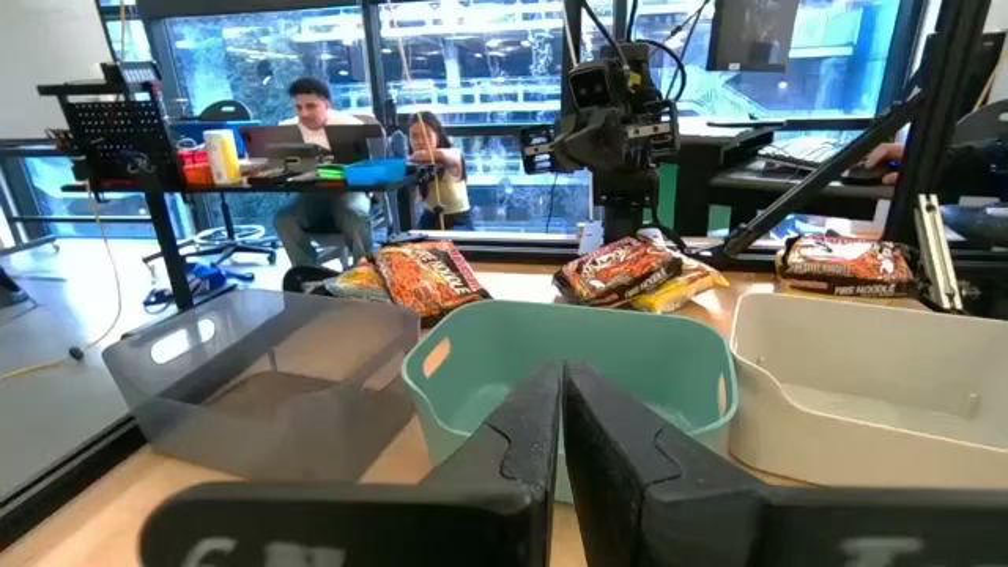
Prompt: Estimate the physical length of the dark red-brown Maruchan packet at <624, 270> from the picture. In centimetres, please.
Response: About 13.2 centimeters.

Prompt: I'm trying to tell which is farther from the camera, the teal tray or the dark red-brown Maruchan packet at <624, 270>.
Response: The dark red-brown Maruchan packet.

